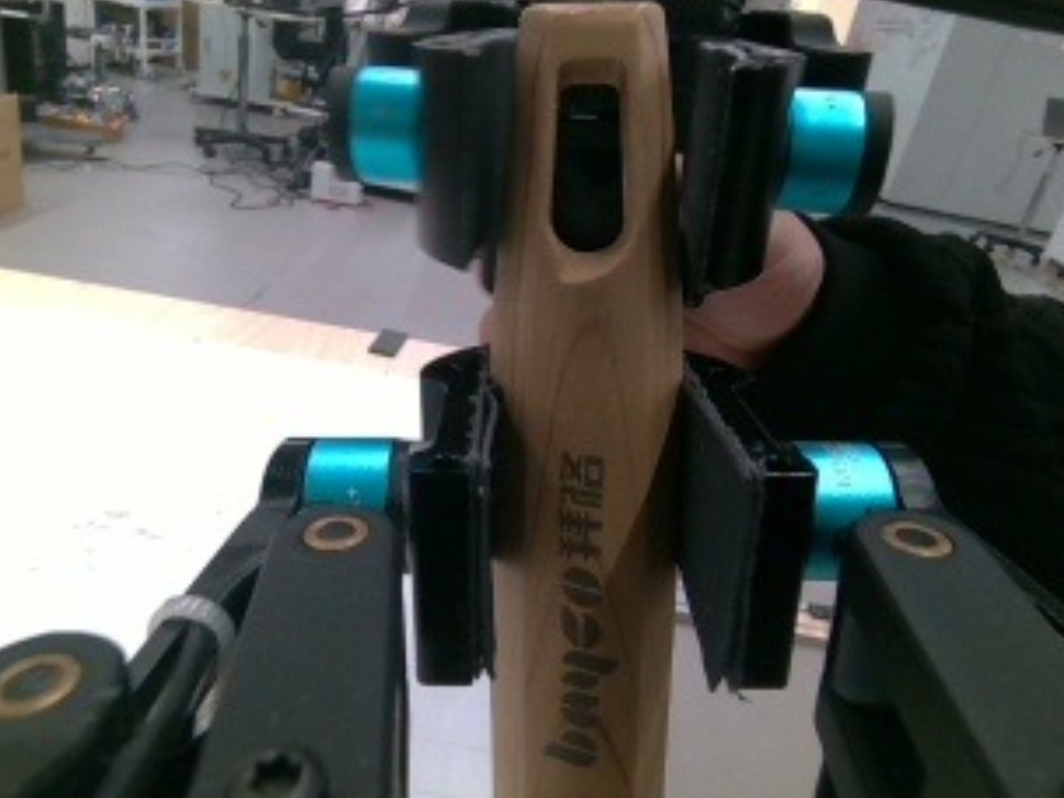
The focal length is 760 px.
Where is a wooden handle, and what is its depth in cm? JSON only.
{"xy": [589, 355], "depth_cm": 8.3}
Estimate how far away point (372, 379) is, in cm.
49.6
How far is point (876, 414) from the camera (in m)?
0.231
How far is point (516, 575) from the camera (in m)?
0.088
